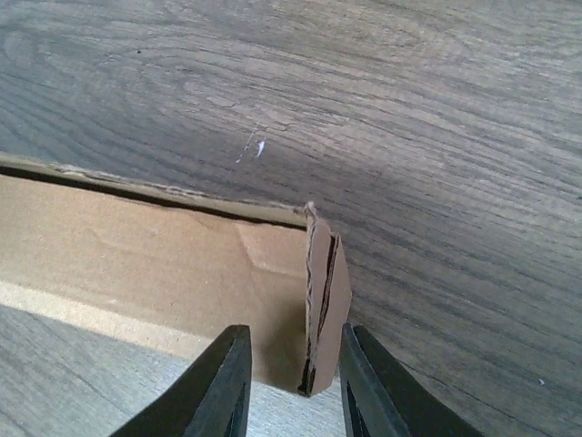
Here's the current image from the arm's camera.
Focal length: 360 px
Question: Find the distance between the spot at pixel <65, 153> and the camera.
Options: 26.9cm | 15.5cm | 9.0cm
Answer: 26.9cm

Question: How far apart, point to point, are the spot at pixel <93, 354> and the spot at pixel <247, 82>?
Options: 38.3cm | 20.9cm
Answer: 20.9cm

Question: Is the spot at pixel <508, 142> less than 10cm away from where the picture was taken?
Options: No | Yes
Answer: No

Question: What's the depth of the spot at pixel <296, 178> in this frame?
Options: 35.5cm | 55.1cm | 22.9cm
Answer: 22.9cm

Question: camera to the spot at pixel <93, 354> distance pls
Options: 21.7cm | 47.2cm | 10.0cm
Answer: 21.7cm

